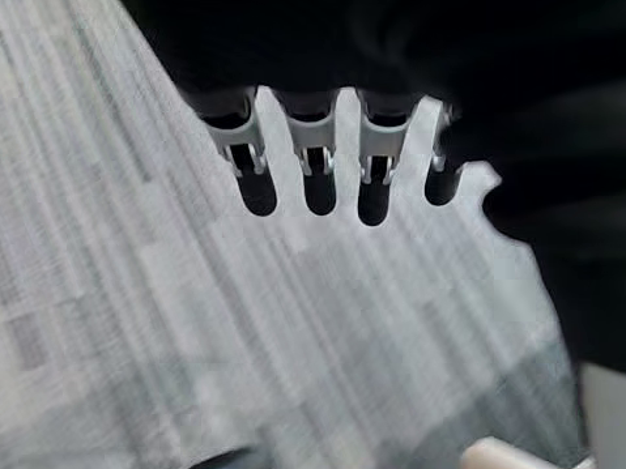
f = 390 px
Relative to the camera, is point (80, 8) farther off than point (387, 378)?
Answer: yes
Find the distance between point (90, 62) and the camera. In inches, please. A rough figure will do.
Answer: 31in
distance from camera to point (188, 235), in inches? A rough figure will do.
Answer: 27in
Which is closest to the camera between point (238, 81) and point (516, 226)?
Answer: point (516, 226)
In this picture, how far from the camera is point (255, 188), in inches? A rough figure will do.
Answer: 6in
